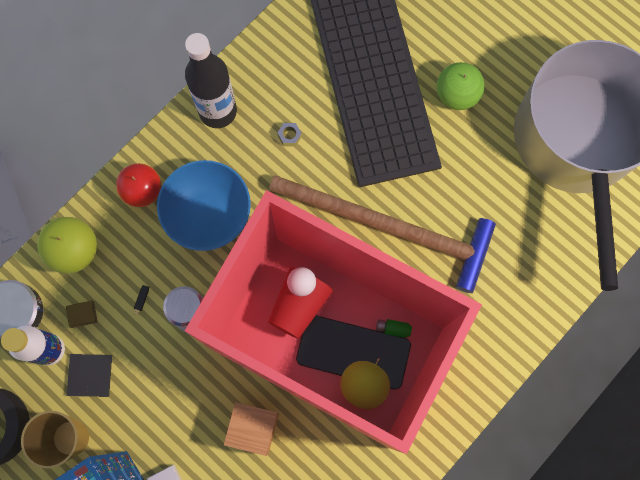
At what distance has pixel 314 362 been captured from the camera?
1.196m

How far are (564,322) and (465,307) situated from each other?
0.280 metres

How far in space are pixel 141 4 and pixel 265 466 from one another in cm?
155.7

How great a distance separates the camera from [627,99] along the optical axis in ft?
4.216

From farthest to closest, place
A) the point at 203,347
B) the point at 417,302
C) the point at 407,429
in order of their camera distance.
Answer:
1. the point at 203,347
2. the point at 417,302
3. the point at 407,429

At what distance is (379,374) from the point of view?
1135mm

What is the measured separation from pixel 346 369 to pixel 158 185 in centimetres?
38.4

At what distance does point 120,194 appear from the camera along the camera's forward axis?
1214 millimetres

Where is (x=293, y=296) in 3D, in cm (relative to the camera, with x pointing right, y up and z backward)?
(-3.7, -7.9, -115.9)

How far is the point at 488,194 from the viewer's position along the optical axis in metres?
1.263

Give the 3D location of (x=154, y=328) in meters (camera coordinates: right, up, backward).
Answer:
(-0.242, -0.130, -1.216)

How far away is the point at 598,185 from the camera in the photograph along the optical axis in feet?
3.761

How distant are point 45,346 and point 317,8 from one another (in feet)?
2.155

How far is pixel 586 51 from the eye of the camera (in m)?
1.222

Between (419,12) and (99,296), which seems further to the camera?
(419,12)

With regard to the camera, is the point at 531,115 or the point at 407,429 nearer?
the point at 407,429

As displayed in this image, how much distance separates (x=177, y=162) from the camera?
50.06 inches
